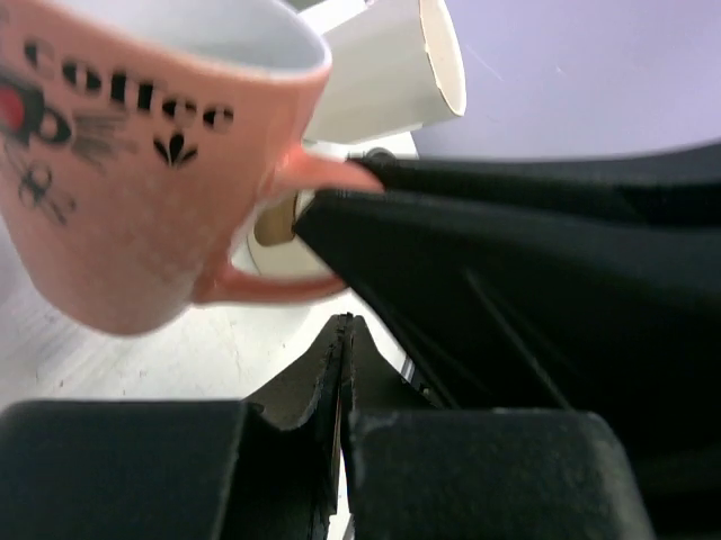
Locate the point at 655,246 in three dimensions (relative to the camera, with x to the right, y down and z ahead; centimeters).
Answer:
(4.8, -0.4, 7.3)

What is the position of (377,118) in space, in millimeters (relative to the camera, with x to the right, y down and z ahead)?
(7, -100, 284)

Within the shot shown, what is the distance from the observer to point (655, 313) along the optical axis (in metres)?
0.069

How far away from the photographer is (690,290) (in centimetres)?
6.6

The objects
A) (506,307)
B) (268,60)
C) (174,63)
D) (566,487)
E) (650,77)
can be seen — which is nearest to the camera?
(566,487)

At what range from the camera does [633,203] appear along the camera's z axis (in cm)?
9.0

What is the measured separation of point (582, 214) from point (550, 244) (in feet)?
0.081

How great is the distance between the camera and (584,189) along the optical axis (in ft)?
0.300

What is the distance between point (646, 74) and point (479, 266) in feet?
1.684

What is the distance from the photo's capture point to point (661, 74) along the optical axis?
45.7 centimetres

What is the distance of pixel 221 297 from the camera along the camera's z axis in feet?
0.379

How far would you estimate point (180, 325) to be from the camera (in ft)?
0.698

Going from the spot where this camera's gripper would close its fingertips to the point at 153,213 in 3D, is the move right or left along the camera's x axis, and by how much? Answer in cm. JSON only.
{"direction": "left", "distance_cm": 3.2}

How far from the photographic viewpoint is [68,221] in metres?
0.082

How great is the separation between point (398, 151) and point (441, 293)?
0.424 meters

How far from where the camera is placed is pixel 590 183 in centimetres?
9.1

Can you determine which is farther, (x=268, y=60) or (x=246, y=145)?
(x=268, y=60)

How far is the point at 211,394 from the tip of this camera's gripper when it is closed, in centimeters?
11.0

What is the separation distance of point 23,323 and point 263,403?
130mm

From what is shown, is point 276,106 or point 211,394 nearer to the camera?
point 276,106

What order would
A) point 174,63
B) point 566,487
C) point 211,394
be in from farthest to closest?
1. point 211,394
2. point 174,63
3. point 566,487

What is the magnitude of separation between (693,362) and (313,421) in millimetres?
62

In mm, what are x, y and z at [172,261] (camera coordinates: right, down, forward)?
(-42, -3, 94)

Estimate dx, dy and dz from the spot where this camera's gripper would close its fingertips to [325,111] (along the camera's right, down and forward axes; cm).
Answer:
(-2.0, -13.2, 14.3)

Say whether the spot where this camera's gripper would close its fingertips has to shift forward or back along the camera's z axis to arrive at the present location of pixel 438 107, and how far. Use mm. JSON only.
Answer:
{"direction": "forward", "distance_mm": 117}

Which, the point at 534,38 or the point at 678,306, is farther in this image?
the point at 534,38

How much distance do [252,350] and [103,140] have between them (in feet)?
0.646
